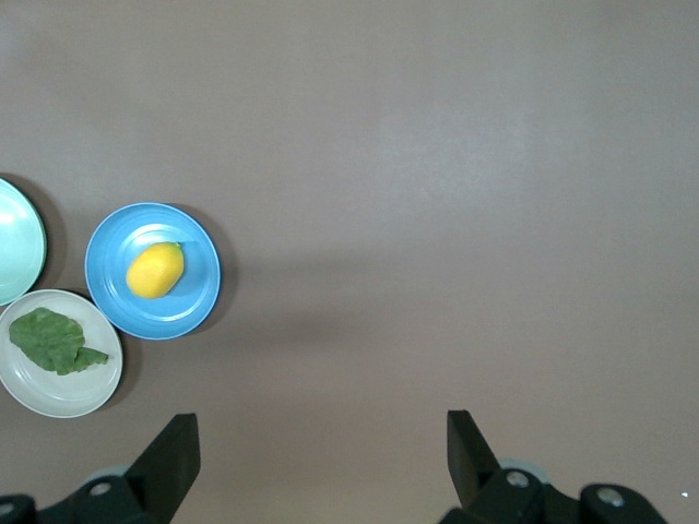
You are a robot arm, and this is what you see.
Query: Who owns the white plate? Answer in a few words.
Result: Can't tell from the photo.
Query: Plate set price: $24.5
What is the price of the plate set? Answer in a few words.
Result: $24.5
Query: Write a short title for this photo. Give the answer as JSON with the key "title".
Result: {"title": "Plates of Food on a Plain Surface"}
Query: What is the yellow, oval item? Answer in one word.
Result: Lemon
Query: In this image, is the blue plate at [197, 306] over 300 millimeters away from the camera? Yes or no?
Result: yes
